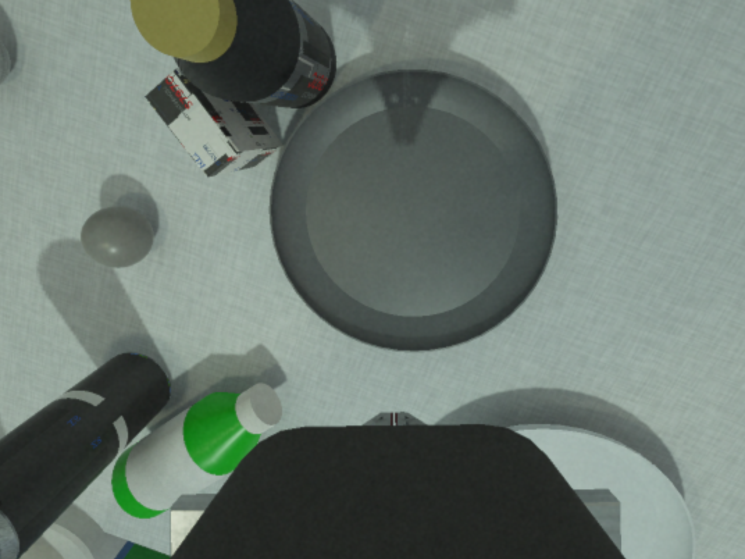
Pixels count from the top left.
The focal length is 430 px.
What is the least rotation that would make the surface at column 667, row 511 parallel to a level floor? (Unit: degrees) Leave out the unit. 42
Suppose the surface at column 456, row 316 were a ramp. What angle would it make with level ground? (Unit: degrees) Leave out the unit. 24
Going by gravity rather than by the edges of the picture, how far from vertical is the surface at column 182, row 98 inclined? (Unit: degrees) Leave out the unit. 90
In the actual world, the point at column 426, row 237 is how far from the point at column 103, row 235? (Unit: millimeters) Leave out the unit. 195
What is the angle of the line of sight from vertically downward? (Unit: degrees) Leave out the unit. 21
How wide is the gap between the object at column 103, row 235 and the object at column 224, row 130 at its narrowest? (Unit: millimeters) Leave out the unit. 78
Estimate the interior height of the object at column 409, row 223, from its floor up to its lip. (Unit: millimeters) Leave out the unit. 15
